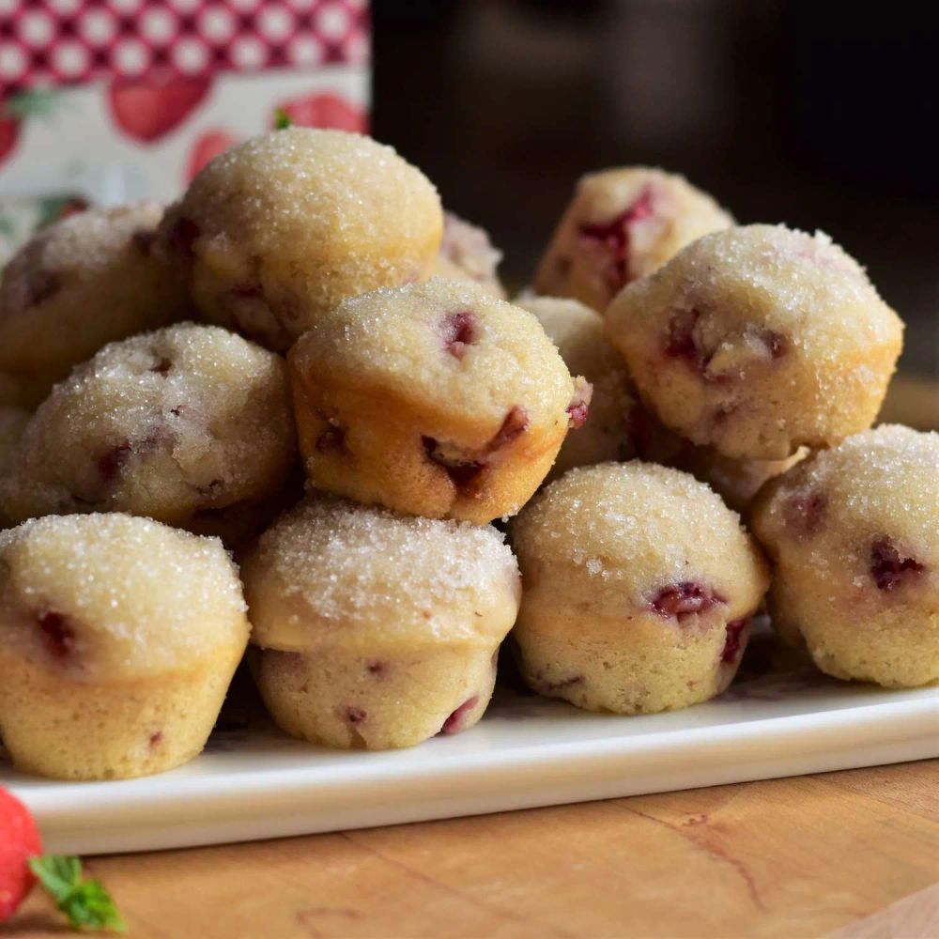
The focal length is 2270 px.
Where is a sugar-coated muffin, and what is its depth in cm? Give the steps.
Location: (759, 341)
Opposite edges: (607, 327), (897, 355)
Span in the image = √((897 − 607)² + (355 − 327)²) = 291 px
Physical span ≈ 5.2 cm
Distance = focal length × physical span ÷ span in the image = 2270 × 5.2 ÷ 291 = 40.6 cm
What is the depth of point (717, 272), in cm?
40.5
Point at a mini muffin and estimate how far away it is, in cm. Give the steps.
Location: (432, 401)
Opposite edges: (294, 387), (584, 418)
Span in the image = √((584 − 294)² + (418 − 387)²) = 292 px
Physical span ≈ 4.9 cm
Distance = focal length × physical span ÷ span in the image = 2270 × 4.9 ÷ 292 = 38.1 cm
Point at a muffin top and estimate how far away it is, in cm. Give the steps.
Location: (377, 577)
Opposite edges: (243, 576), (517, 581)
Span in the image = √((517 − 243)² + (581 − 576)²) = 274 px
Physical span ≈ 4.5 cm
Distance = focal length × physical span ÷ span in the image = 2270 × 4.5 ÷ 274 = 37.3 cm
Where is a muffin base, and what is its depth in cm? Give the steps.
Location: (375, 693)
Opposite edges: (262, 695), (491, 693)
Span in the image = √((491 − 262)² + (695 − 693)²) = 229 px
Physical span ≈ 3.8 cm
Distance = focal length × physical span ÷ span in the image = 2270 × 3.8 ÷ 229 = 37.7 cm
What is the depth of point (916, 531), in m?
0.387
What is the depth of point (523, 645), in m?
0.396
